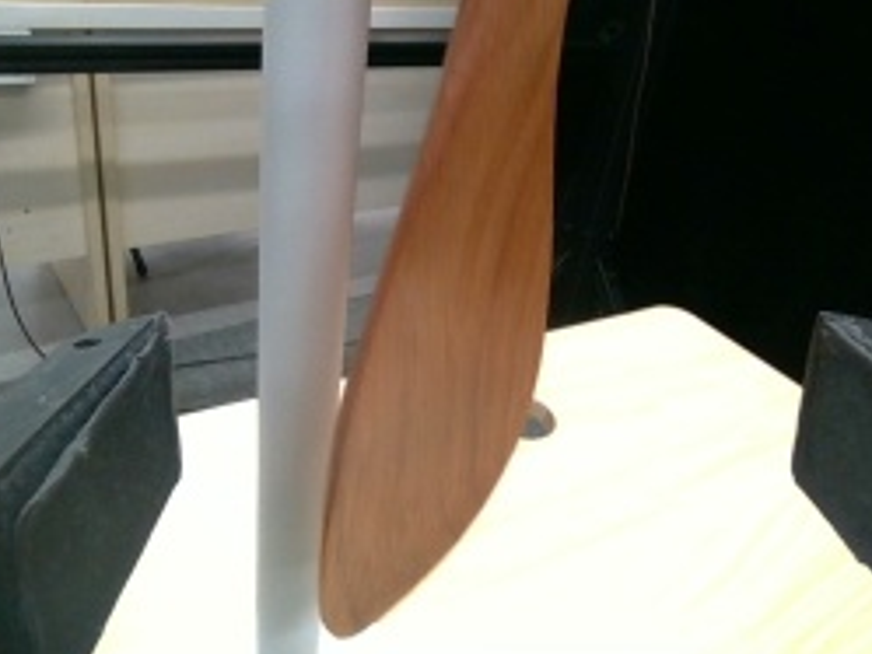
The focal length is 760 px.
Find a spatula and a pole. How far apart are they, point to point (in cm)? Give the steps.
Spatula: at (460, 288), depth ≈ 13.3 cm
Pole: at (306, 236), depth ≈ 14.9 cm
Difference in the image plane ≈ 3.1 cm
Depth difference = 14.9 - 13.3 = 1.6 cm
Distance = √(difference in the image plane² + depth difference²) = √(3.1² + 1.6²) = 3.5 cm
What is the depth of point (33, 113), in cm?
125.0
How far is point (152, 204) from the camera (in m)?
1.45
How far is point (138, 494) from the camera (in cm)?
8.8
